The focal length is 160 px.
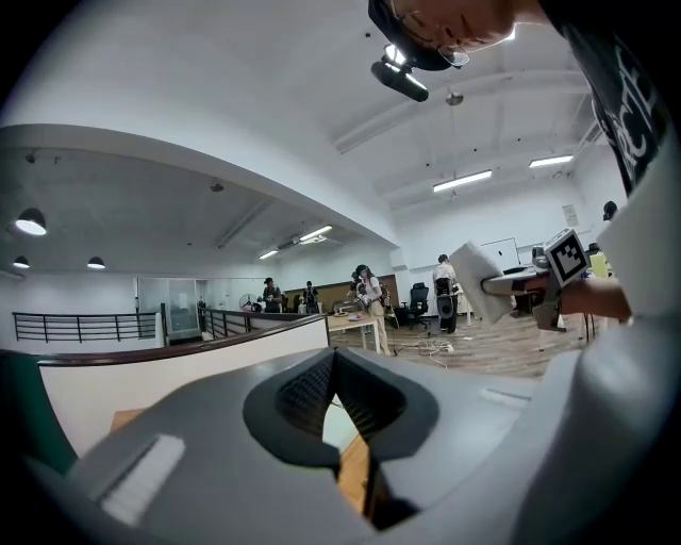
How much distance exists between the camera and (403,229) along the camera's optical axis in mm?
4351

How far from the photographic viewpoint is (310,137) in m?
1.80

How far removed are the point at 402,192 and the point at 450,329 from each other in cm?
344.6

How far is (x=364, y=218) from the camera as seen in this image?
8.718 ft

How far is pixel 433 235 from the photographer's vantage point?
395.7 cm

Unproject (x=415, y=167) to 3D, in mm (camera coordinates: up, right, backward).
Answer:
(2299, 1728, -3062)

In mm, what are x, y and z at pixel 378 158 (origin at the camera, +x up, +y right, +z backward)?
(2208, 782, -2757)

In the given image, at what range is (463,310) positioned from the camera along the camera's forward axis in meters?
3.35

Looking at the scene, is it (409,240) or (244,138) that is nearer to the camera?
(244,138)

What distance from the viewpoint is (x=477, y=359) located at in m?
1.66

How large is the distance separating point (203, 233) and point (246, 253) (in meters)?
1.62

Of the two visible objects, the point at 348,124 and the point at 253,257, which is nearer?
the point at 348,124

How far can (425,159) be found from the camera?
2.80m

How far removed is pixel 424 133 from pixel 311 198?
2.51m

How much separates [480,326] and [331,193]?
392.1 cm

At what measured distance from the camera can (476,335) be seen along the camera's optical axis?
235.9 centimetres

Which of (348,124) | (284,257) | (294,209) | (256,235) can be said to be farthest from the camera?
(284,257)

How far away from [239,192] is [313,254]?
10.188ft

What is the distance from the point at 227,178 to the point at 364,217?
210.7cm

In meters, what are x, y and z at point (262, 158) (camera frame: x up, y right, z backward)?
(0.981, -0.670, -1.167)

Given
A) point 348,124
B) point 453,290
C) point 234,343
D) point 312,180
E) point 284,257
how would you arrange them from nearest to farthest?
point 234,343 → point 312,180 → point 348,124 → point 453,290 → point 284,257

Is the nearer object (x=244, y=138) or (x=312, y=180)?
(x=244, y=138)

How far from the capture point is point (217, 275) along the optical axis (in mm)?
4559
